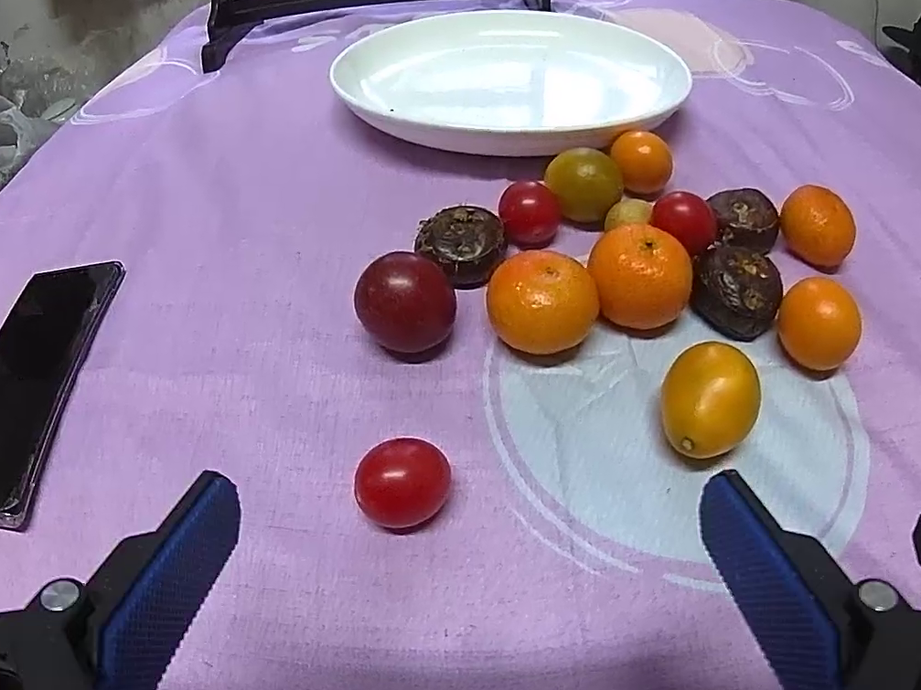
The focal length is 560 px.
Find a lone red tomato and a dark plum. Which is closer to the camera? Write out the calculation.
Lone red tomato: pixel (402, 483), depth ~ 16.2 cm
Dark plum: pixel (404, 302), depth ~ 20.5 cm
Compare the depths: 16.2 < 20.5
Answer: lone red tomato
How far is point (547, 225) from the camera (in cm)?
25.8
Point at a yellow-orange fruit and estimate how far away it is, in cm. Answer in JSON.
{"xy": [711, 398], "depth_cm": 16.9}
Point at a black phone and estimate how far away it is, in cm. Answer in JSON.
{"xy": [26, 392], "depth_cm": 20.3}
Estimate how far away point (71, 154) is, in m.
0.361
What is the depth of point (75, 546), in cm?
16.2
